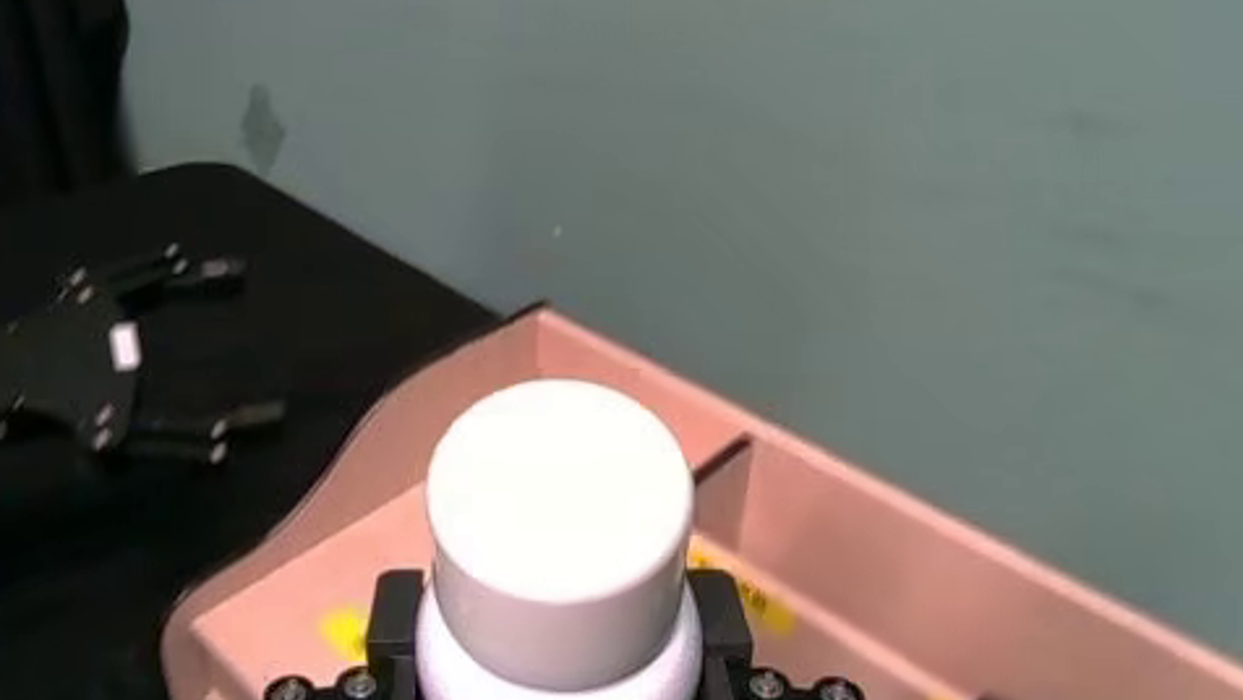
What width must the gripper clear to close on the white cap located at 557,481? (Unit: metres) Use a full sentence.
To grasp the white cap located at 557,481, the gripper must open about 0.030 metres.
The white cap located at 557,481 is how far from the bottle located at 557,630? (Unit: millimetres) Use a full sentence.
Measured in 3D, the distance from the bottle located at 557,630 to the white cap located at 557,481 is 18 millimetres.
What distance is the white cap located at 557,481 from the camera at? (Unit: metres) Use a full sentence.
In this image, the depth of the white cap located at 557,481 is roughly 0.128 metres.
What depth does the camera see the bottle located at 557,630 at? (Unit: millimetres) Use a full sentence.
From the viewpoint of this photo, the bottle located at 557,630 is 119 millimetres away.
